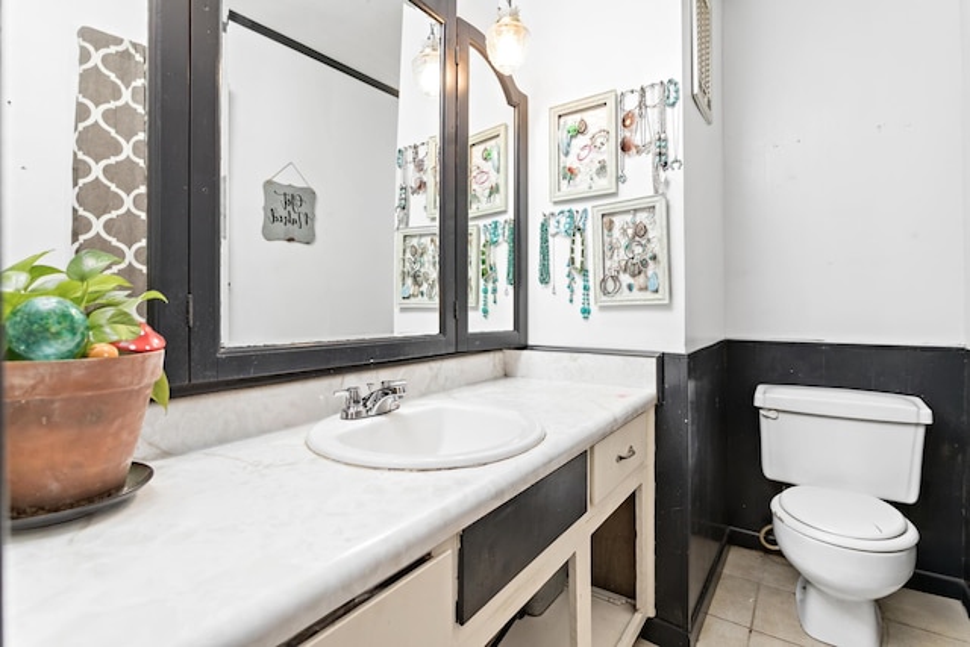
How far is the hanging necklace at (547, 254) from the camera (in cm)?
178.7
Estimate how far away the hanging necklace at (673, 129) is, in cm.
151.5
